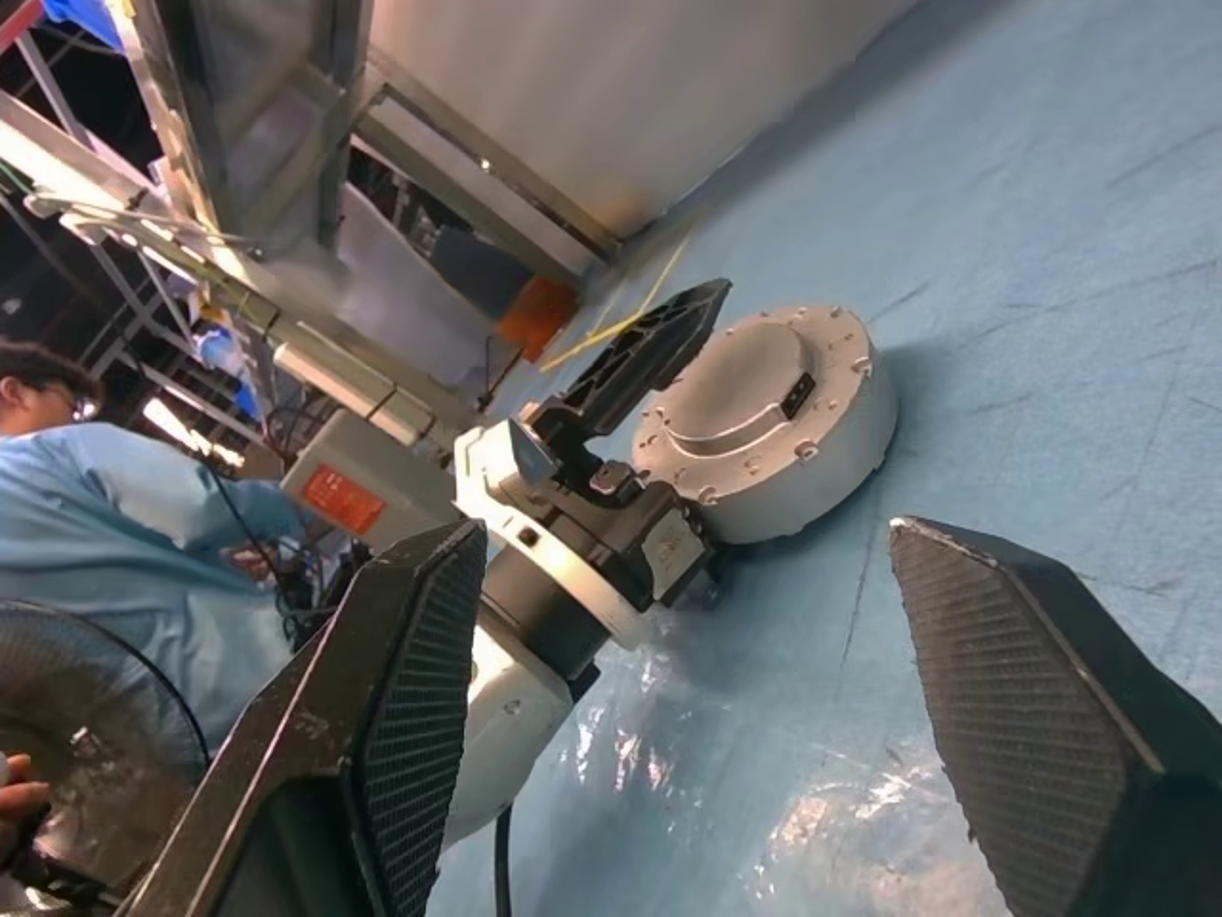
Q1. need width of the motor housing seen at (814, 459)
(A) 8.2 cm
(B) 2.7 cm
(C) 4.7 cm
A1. (A) 8.2 cm

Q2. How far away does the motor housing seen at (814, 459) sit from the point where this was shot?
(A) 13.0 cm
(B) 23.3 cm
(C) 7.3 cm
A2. (B) 23.3 cm

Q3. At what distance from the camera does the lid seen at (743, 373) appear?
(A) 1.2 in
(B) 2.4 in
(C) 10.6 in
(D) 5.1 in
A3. (C) 10.6 in

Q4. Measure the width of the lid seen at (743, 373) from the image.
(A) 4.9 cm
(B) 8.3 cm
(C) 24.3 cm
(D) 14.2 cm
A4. (B) 8.3 cm

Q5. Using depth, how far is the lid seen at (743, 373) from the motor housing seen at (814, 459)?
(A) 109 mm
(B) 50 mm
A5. (B) 50 mm

